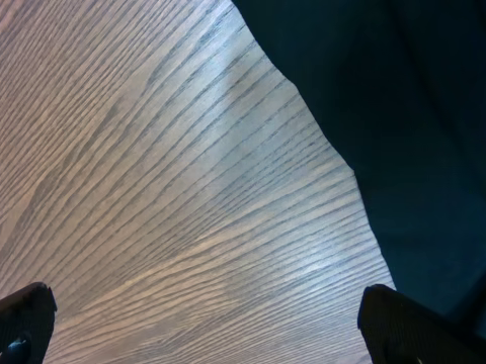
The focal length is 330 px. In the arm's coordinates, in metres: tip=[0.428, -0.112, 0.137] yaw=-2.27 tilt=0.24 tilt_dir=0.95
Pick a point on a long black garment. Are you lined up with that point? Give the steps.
Long black garment: at (408, 70)
Spot straight below the gripper: (258, 142)
Error right in the picture ≈ 0.073 m
Error up in the picture ≈ 0.053 m
Picture right, in the arm's axes = (cos(yaw), sin(yaw)) = (cos(-2.27), sin(-2.27)) = (-0.644, -0.765)
Picture up, in the arm's axes = (-sin(yaw), cos(yaw)) = (0.765, -0.644)
Move = error right * picture right + error up * picture up = 0.073 * (-0.644, -0.765) + 0.053 * (0.765, -0.644) = (-0.006, -0.090) m
New position = tip + move = (0.428, -0.112) + (-0.006, -0.090) = (0.422, -0.202) m
Length of the move = sqrt((-0.006)^2 + (-0.090)^2) = 0.090 m
Lined up (within 0.02 m)? 0.090 >= 0.02, so no
